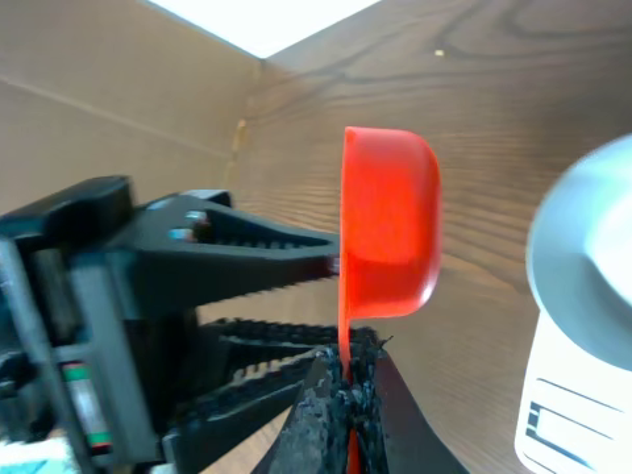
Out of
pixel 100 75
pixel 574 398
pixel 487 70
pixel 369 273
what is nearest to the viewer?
pixel 369 273

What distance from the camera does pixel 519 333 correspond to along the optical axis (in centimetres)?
31.6

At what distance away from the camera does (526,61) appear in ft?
1.197

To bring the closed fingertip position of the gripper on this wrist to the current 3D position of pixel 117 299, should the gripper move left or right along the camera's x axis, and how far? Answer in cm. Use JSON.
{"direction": "left", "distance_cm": 5.6}

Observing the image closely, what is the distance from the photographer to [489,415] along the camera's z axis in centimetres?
32.1

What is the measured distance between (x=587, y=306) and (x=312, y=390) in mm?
216

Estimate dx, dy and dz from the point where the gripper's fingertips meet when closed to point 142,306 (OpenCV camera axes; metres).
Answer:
(-0.050, -0.016, 0.019)

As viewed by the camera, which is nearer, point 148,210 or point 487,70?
point 148,210

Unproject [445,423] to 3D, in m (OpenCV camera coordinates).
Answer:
(0.109, 0.156, 0.351)

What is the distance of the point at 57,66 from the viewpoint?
71.6 cm

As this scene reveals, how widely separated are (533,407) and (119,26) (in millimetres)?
830

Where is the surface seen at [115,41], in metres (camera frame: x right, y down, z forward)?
(-0.346, -0.339, 0.753)

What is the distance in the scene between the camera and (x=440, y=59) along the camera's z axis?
453 mm

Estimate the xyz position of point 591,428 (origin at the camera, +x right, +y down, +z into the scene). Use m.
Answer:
(0.166, 0.116, 0.246)

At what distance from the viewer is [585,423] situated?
0.818 ft

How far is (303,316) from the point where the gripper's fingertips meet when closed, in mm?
466

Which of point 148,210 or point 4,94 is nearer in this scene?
point 148,210

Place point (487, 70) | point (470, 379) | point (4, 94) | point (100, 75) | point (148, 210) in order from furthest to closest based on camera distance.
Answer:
point (100, 75)
point (4, 94)
point (487, 70)
point (470, 379)
point (148, 210)

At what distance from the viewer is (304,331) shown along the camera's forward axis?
173 millimetres

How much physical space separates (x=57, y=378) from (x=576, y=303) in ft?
0.795

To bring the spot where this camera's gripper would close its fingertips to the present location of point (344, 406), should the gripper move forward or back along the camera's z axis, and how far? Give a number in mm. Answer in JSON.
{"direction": "back", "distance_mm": 20}

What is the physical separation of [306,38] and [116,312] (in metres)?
0.724

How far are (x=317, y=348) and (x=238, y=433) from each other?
42 mm

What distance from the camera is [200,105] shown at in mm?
845

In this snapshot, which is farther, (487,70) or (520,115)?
(487,70)

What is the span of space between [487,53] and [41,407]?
0.433 metres

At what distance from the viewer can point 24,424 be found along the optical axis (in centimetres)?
12.9
